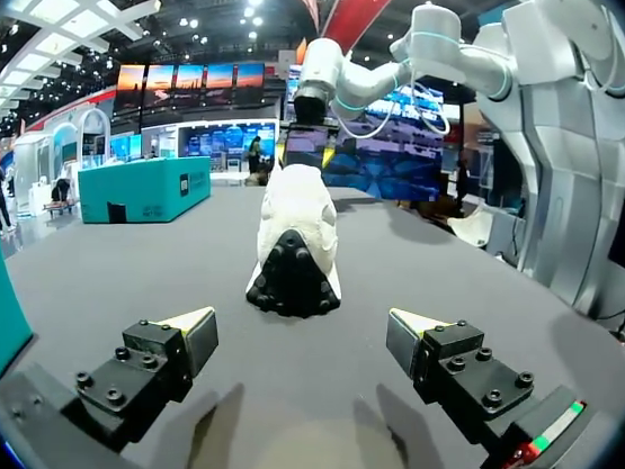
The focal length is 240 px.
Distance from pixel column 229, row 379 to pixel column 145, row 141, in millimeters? It's about 7035 mm.
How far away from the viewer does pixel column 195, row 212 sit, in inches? Estimated at 22.3 in.
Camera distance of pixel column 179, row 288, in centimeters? Pixel column 179, row 288 sits about 22.9 cm away.
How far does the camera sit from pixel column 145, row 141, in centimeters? Close to 492.5 cm.
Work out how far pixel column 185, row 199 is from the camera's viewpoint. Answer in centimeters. It's roughly 55.2 cm from the lens.
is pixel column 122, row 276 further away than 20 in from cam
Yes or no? No.
